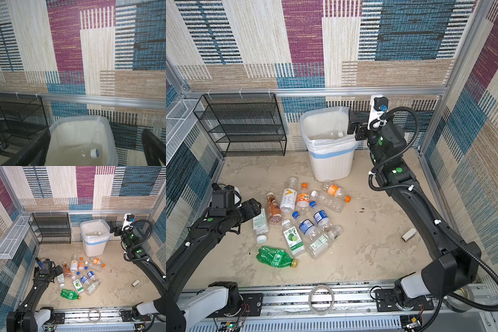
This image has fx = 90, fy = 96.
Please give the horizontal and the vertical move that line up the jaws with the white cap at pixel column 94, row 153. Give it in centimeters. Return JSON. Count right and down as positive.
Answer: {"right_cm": -0.8, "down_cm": 34.5}
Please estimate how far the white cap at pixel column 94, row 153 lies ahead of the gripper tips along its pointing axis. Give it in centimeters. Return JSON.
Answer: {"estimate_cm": 16.4}
